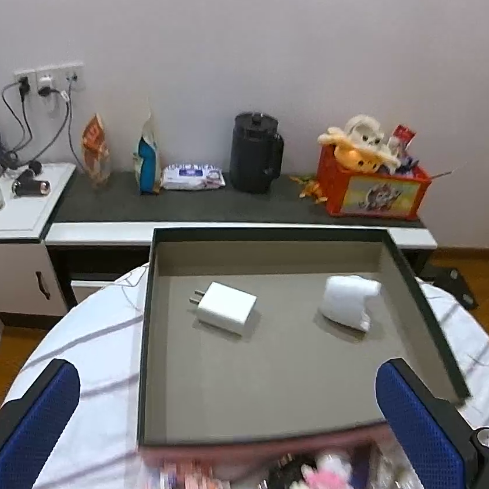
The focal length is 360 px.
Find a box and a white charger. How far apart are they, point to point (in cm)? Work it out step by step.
Box: at (286, 386), depth ≈ 31.8 cm
White charger: at (225, 307), depth ≈ 35.4 cm
Gap across the image ≈ 9.1 cm
Depth gap = 35.4 - 31.8 = 3.6 cm
Straight-line distance = √(gap across the image² + depth gap²) = √(9.1² + 3.6²) = 9.8 cm
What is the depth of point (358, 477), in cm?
23.0
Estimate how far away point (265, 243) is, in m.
0.41
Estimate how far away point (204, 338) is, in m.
0.35
